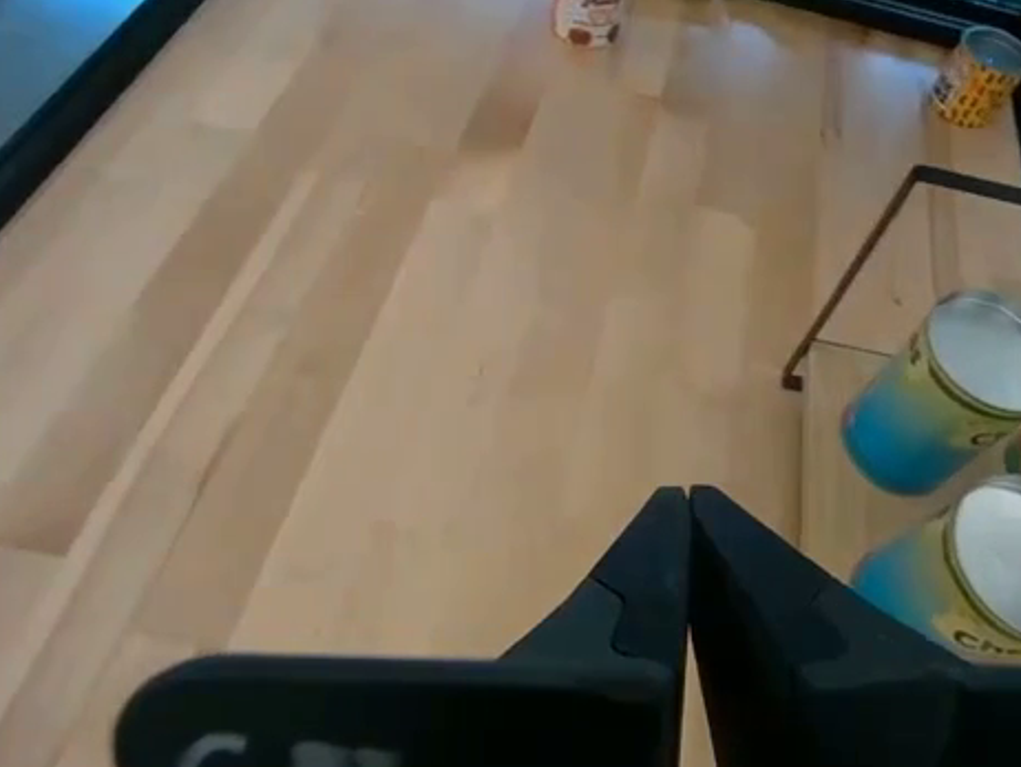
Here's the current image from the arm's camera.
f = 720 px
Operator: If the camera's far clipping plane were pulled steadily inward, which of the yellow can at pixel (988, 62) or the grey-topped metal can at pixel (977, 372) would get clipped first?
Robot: The yellow can
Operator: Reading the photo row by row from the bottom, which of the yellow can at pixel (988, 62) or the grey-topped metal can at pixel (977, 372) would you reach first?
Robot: The grey-topped metal can
